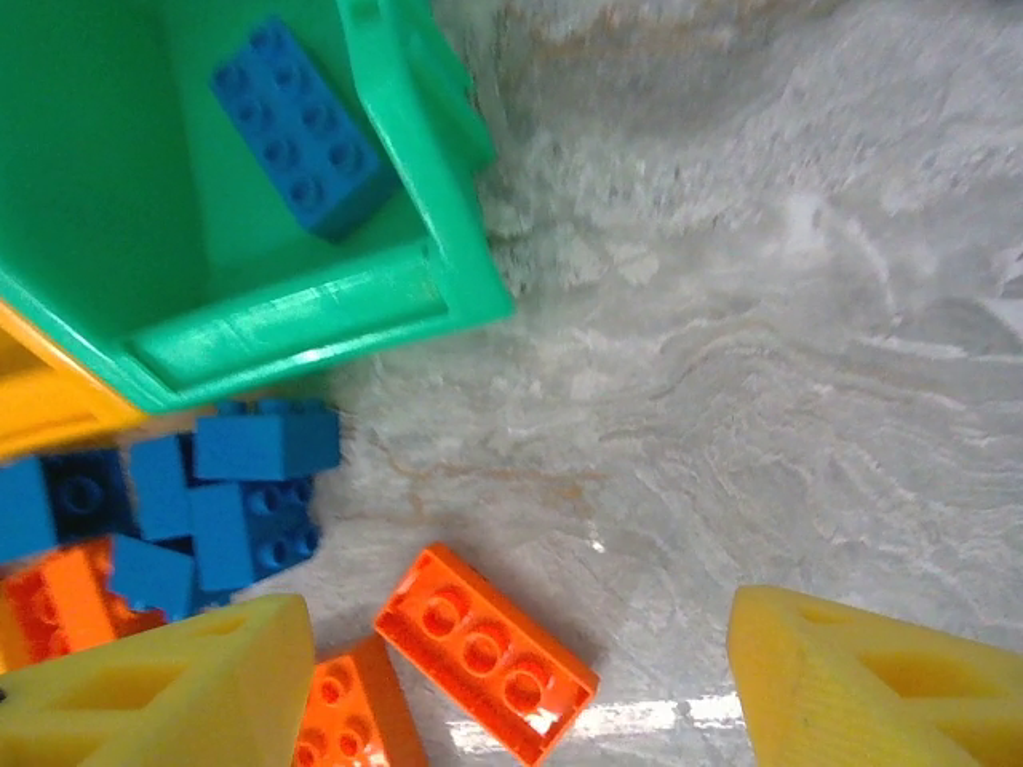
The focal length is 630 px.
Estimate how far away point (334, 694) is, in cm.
18.8
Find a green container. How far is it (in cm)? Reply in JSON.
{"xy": [154, 254], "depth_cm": 19.5}
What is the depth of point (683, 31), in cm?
18.0
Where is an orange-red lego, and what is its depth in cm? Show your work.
Position in the image: (449, 622)
Edge pixels: (401, 583), (569, 726)
Span in the image = sqrt((569 - 401)^2 + (726 - 583)^2) = 221 px
Physical span ≈ 6.4 cm
Depth = focal length * physical span / span in the image = 630 * 6.4 / 221 = 18.2 cm
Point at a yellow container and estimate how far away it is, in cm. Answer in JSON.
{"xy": [55, 406], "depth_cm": 19.4}
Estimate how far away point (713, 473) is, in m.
0.177
